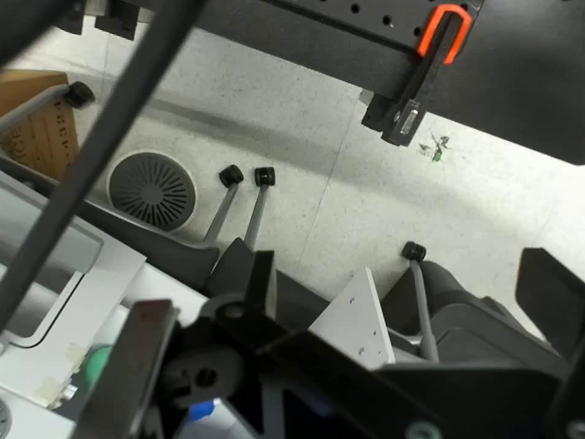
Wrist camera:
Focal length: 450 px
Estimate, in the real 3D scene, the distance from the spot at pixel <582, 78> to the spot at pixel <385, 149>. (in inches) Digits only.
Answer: 32
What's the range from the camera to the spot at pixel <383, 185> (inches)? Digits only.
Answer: 47
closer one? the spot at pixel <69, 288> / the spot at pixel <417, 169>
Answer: spot at pixel <69, 288>
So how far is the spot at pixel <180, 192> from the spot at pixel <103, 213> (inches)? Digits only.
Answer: 19
